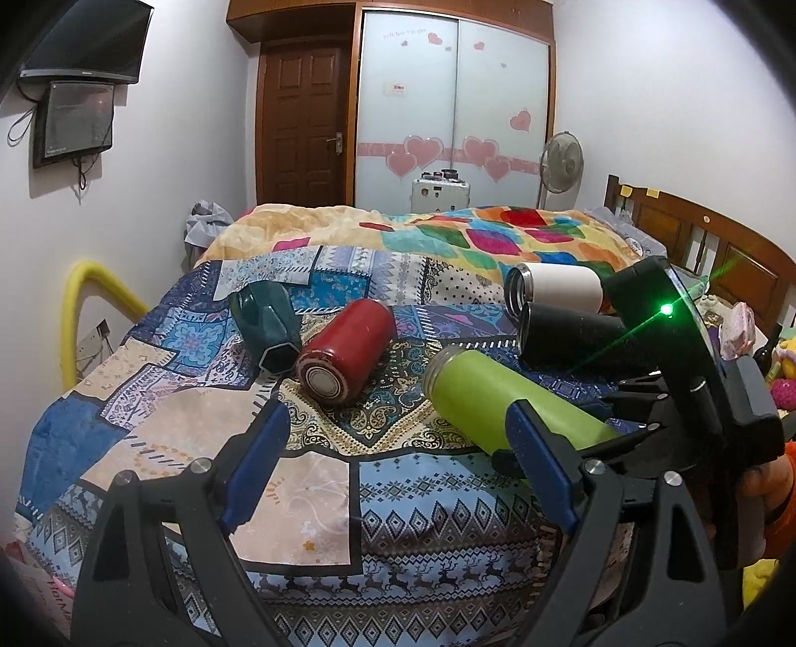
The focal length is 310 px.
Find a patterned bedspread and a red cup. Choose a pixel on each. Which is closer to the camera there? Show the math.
Patterned bedspread: pixel (385, 533), depth ~ 14.9 cm
Red cup: pixel (336, 365), depth ~ 23.3 cm
Comparison: 14.9 < 23.3
Closer to the camera: patterned bedspread
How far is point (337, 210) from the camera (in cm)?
102.4
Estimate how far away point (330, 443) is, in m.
0.21
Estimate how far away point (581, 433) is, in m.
0.15
